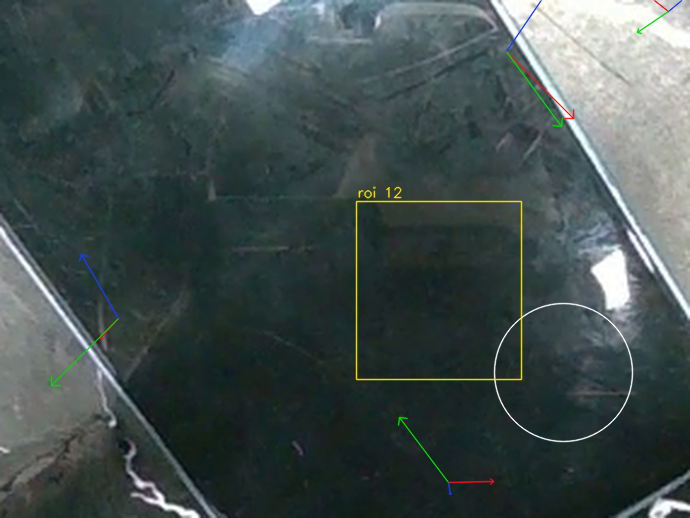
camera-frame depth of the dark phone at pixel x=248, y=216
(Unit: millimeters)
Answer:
Approximately 147 mm.
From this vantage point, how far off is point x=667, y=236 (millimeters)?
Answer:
Looks like 144 mm.
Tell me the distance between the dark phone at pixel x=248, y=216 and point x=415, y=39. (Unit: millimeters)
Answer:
Just about 33 mm.
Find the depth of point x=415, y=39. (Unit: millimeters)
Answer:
143 mm from the camera.
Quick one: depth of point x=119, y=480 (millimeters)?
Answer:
About 149 mm from the camera.
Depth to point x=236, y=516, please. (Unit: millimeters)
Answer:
That's 152 mm.
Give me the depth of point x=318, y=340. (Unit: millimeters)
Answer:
148 mm from the camera.
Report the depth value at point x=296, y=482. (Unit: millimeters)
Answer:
Point x=296, y=482 sits about 150 mm away.
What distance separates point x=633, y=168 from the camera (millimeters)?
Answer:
Close to 143 mm.
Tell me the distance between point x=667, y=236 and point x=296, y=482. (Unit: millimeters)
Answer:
Around 63 mm, point to point.
